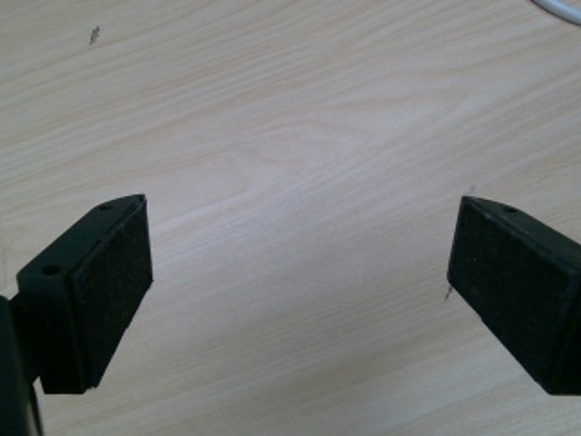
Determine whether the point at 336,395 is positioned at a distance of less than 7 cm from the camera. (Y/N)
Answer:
N
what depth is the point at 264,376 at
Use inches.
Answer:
6.8 in
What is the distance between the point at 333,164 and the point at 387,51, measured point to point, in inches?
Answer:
3.2 in
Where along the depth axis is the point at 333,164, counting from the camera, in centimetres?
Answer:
20.7 cm
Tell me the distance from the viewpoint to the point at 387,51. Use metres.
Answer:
0.230 m
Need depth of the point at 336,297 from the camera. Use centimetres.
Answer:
18.2 cm
